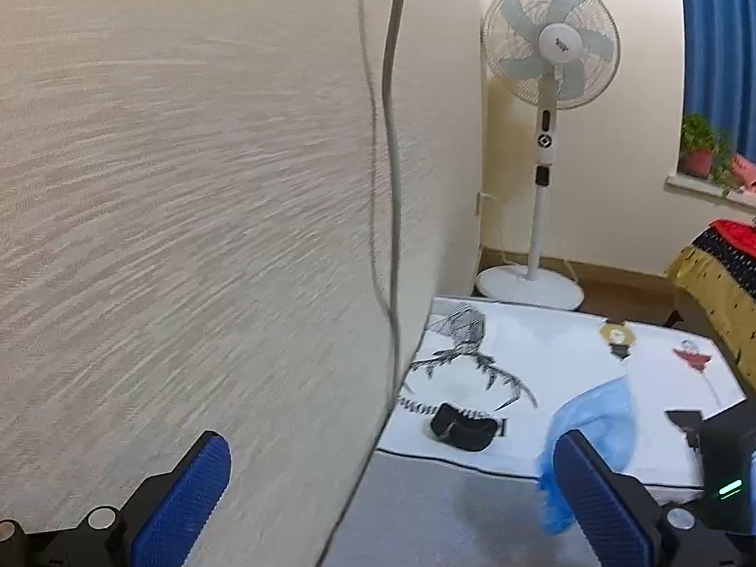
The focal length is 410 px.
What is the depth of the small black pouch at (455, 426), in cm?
40.4
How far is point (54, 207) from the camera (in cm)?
6.9
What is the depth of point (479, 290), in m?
1.385
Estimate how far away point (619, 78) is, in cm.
112.6
